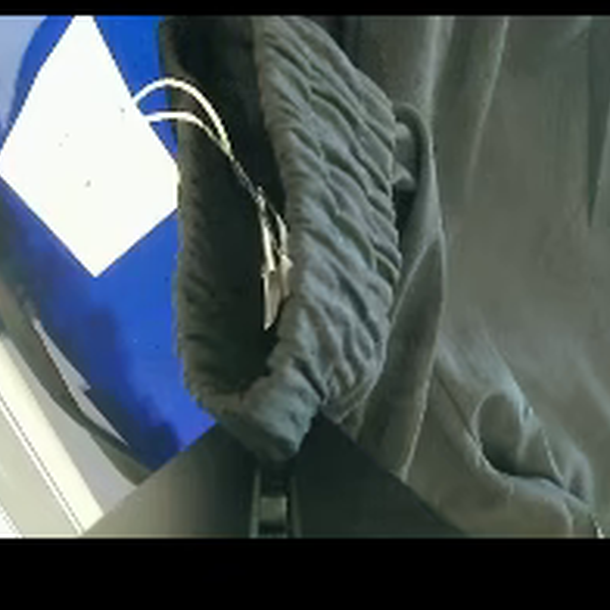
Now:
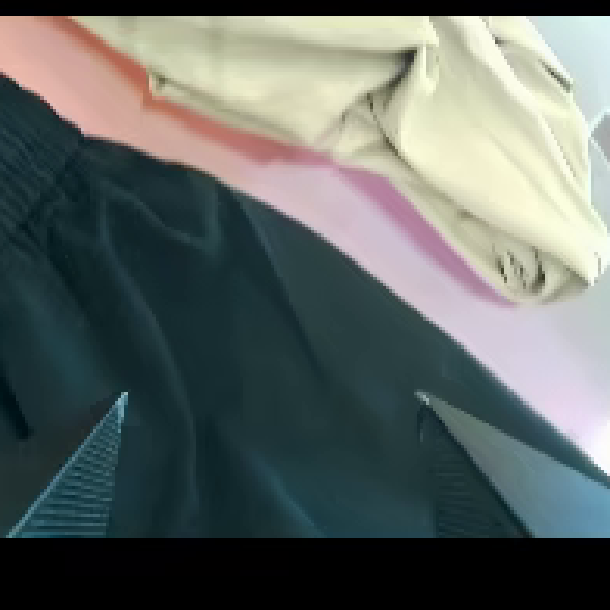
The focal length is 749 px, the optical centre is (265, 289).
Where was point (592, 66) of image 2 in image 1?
out of view
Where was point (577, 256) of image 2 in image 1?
out of view
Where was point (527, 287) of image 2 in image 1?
out of view
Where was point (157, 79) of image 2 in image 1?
out of view
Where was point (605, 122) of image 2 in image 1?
out of view
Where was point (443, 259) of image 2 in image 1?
out of view
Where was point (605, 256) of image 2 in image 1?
out of view
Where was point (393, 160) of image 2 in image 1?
out of view
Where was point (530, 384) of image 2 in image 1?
out of view
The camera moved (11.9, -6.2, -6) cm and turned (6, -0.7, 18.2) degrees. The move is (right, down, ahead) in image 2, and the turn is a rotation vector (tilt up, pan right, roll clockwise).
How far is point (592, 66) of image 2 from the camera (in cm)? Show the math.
Same point in image 1: out of view, so can't triangulate
Depth ≈ 57.8 cm
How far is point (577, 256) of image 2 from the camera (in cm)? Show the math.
Same point in image 1: out of view, so can't triangulate
Depth ≈ 47.7 cm
